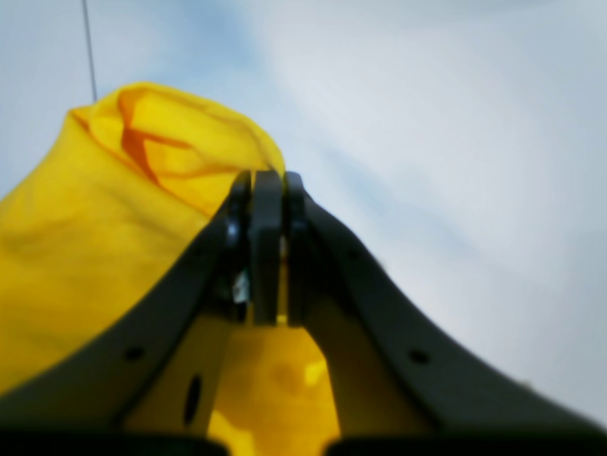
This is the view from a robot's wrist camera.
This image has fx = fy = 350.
At what distance from the camera does point (322, 146) appear?
A: 16.5cm B: 8.3cm
=> A
From where this photo was taken, how far away is point (347, 283)?
A: 7.4cm B: 2.0cm C: 14.4cm D: 3.8cm
=> A
Looking at this photo, what's the depth of point (507, 264)?
A: 29.3cm B: 16.2cm C: 52.9cm D: 8.9cm
=> B
